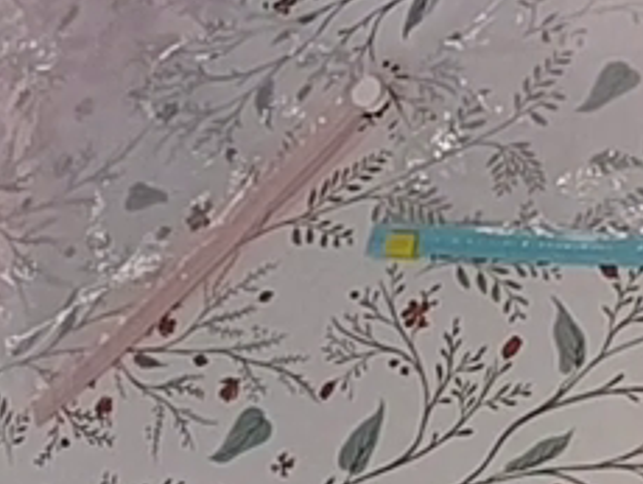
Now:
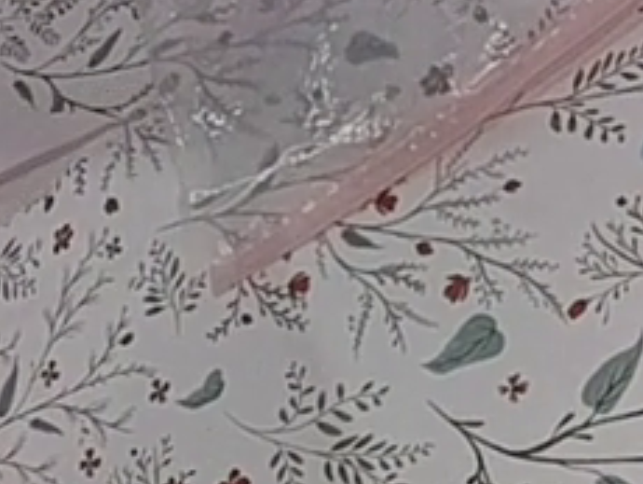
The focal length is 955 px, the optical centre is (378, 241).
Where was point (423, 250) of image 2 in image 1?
[200, 361]
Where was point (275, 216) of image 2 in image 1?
[79, 352]
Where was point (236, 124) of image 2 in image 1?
[41, 277]
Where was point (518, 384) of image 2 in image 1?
[286, 461]
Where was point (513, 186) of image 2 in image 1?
[266, 296]
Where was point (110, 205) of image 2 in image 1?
out of view
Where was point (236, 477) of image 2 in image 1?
out of view
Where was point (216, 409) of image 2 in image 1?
out of view
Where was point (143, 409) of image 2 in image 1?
out of view
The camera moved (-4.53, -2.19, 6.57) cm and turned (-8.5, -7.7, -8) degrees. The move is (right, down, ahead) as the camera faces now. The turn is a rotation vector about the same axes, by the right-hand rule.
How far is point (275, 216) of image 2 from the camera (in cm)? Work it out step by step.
Same point in image 1: (79, 352)
Lens distortion: too large to triangulate
Depth by eye ≈ 44.2 cm
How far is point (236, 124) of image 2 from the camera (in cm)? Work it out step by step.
Same point in image 1: (41, 277)
Lens distortion: too large to triangulate
Depth by eye ≈ 47.8 cm
